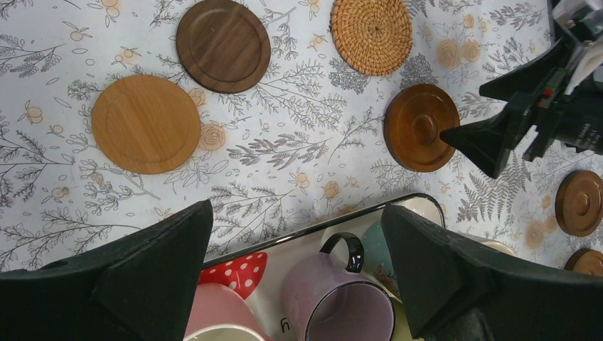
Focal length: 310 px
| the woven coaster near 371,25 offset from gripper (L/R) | Right by 8.1 cm. |
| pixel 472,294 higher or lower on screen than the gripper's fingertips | Lower. |
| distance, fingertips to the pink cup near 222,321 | 12.1 cm. |
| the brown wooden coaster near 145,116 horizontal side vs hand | Left. |
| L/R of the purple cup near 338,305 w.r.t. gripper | Right. |
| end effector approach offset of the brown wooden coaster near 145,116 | 13.5 cm. |
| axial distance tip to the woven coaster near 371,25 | 27.5 cm. |
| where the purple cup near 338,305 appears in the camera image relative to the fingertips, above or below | Below. |
